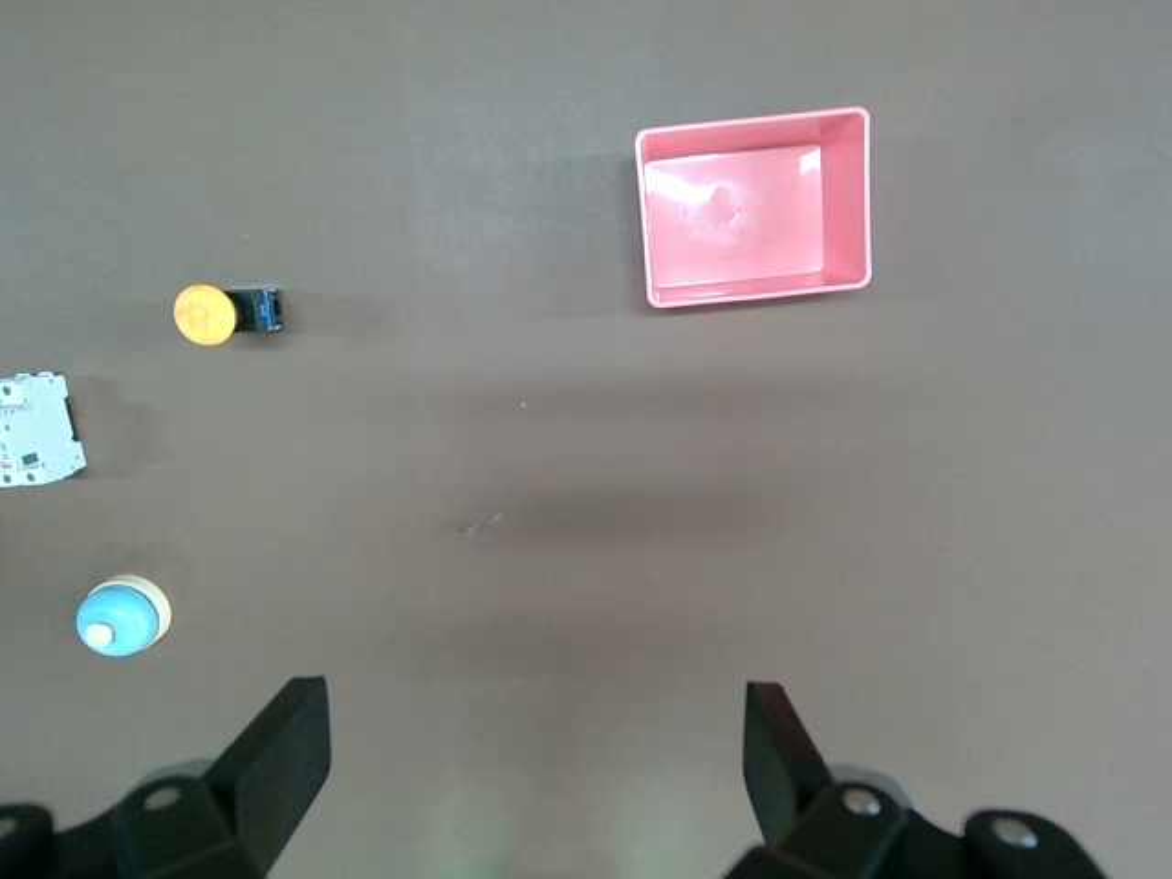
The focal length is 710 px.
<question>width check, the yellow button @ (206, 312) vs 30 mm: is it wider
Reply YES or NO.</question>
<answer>YES</answer>
